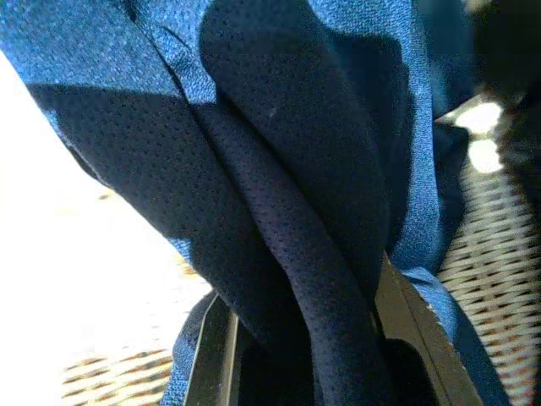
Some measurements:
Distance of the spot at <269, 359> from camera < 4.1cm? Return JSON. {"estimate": false}
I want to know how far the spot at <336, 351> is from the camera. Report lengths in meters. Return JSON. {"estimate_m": 0.06}
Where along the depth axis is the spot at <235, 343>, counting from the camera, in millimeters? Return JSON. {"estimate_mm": 69}
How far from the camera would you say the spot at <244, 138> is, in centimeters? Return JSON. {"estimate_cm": 6}
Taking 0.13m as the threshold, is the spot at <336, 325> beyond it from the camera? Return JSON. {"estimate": false}
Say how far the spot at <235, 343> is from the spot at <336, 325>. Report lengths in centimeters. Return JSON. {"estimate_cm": 2}
